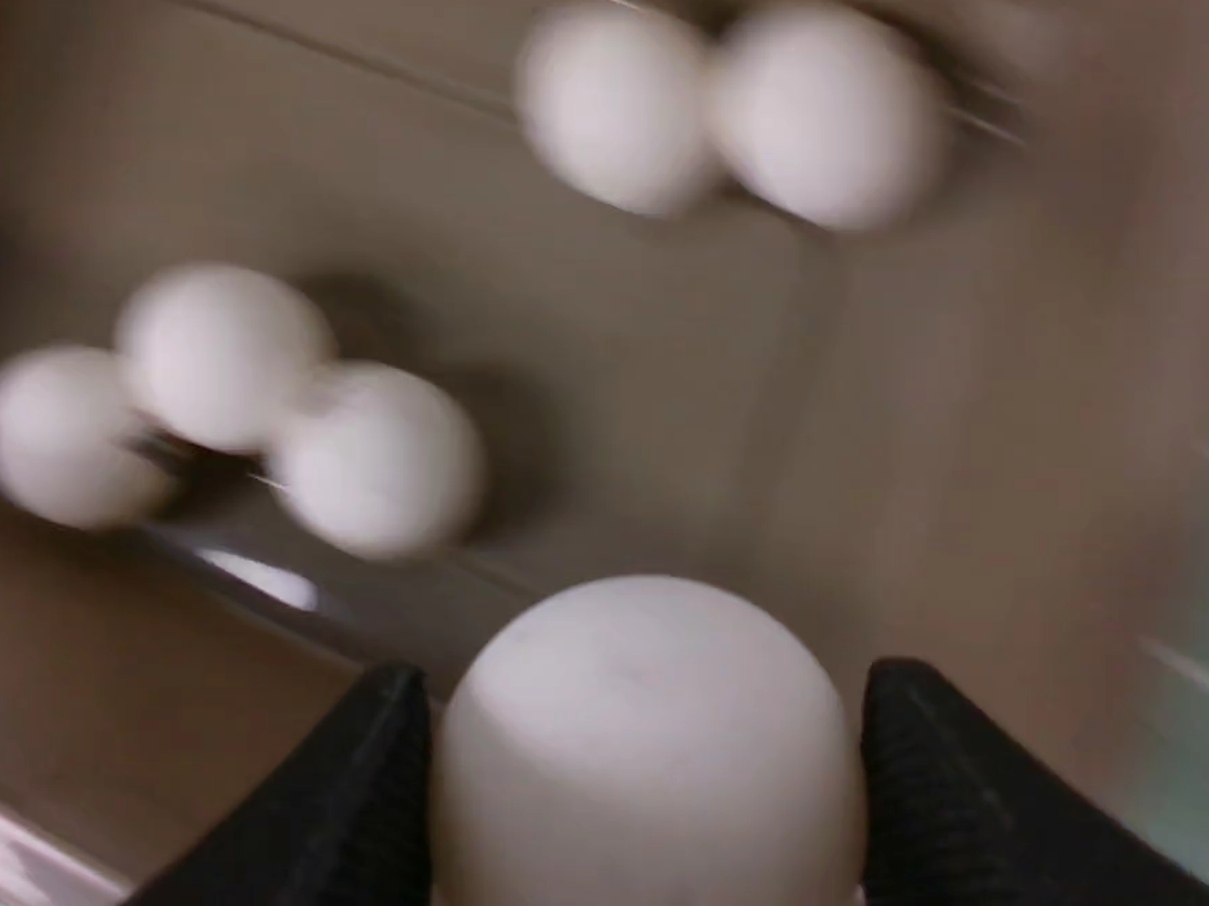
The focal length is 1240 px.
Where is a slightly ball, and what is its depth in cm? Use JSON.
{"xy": [60, 431], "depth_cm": 26.8}
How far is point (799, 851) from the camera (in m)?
0.09
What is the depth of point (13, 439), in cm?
26.7
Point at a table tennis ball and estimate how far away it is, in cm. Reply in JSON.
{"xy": [646, 770], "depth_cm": 8.9}
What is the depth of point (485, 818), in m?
0.09
